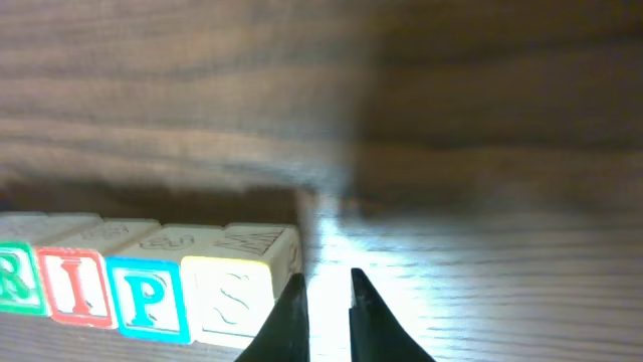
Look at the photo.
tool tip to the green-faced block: 11 centimetres
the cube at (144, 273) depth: 11 centimetres
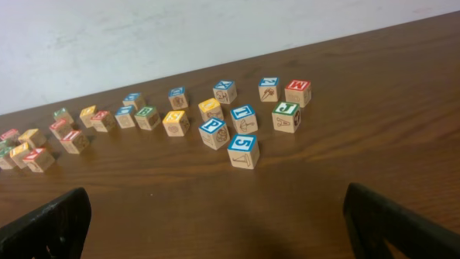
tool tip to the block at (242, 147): 21 centimetres
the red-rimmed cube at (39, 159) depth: 41 centimetres
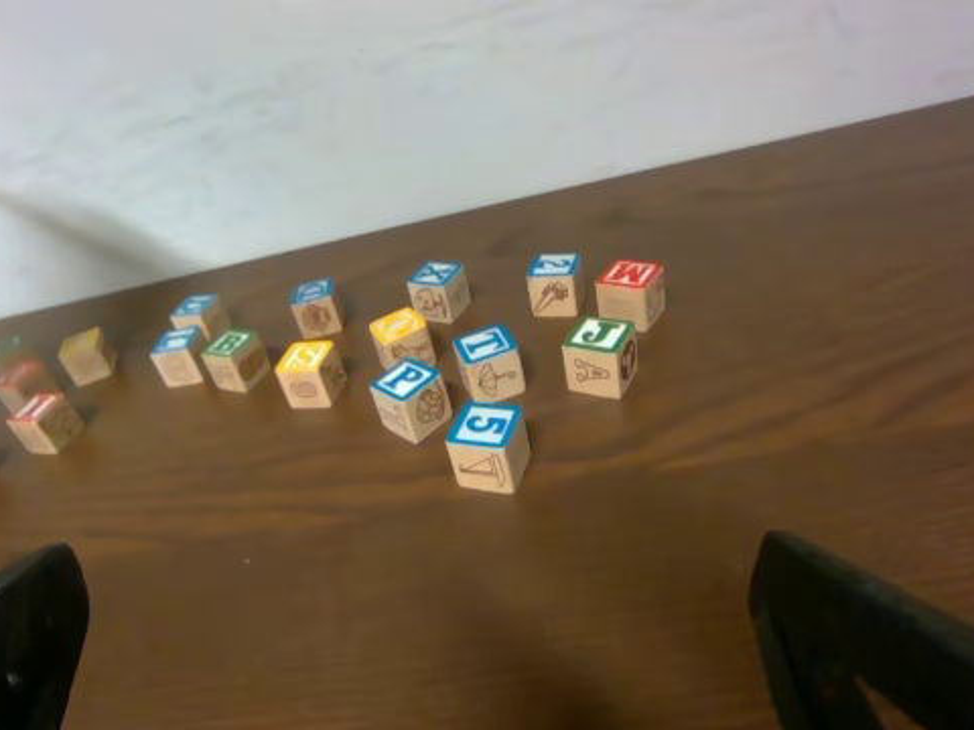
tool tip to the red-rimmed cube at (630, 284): 32 centimetres
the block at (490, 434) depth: 30 centimetres
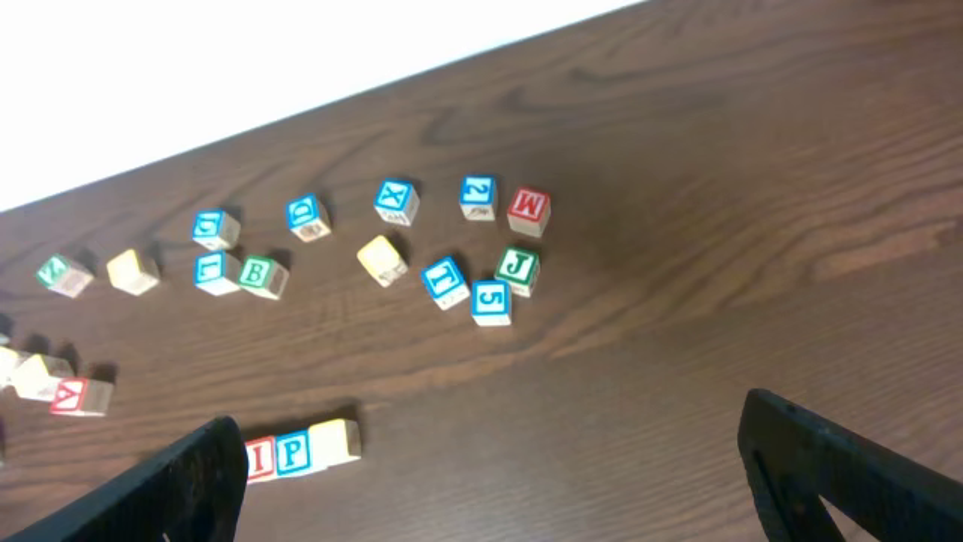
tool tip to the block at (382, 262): 35 centimetres
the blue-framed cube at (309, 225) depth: 47 centimetres
